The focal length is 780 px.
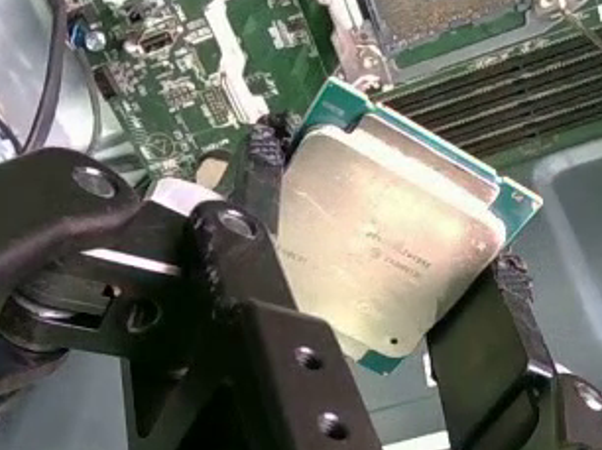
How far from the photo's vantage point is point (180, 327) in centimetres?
11.1

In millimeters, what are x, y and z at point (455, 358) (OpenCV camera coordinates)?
(29, 25, 144)

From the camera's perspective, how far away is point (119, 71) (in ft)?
1.060

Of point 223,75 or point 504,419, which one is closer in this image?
point 504,419

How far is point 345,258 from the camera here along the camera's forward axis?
147mm

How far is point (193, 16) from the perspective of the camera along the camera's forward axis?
310 mm

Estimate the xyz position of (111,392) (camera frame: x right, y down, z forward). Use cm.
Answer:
(-7.7, 6.8, 31.3)

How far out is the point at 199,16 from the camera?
310 mm

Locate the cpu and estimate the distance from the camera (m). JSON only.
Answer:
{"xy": [390, 242], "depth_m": 0.144}

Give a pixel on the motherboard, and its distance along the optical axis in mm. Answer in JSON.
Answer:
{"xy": [166, 44], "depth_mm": 313}

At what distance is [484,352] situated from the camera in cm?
13.7

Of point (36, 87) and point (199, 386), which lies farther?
point (36, 87)

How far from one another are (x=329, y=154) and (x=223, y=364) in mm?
57

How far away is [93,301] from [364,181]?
54 millimetres

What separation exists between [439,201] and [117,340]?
63 millimetres

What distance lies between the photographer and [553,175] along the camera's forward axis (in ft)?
1.070

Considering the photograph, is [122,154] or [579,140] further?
[122,154]

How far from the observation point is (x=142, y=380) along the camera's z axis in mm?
110

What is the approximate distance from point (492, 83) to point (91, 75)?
0.536 feet
